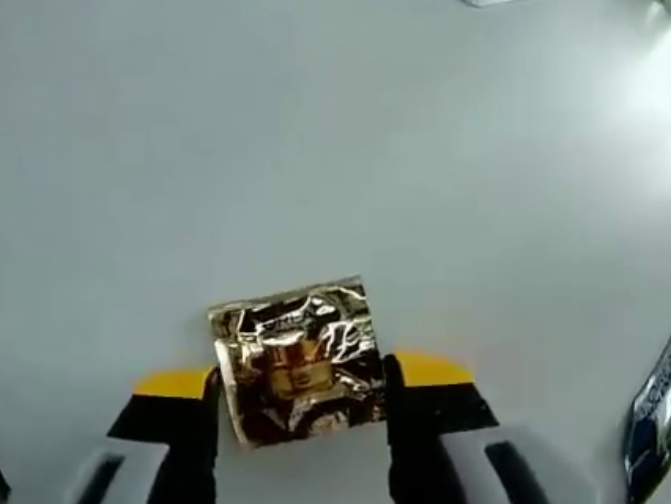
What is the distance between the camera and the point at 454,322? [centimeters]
13.5 centimeters
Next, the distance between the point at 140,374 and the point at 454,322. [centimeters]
13.7 centimeters
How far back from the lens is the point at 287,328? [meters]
0.128 meters
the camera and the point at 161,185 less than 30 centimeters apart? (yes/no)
yes
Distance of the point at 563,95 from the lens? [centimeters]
16.8 centimeters
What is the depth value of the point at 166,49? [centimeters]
15.2 centimeters
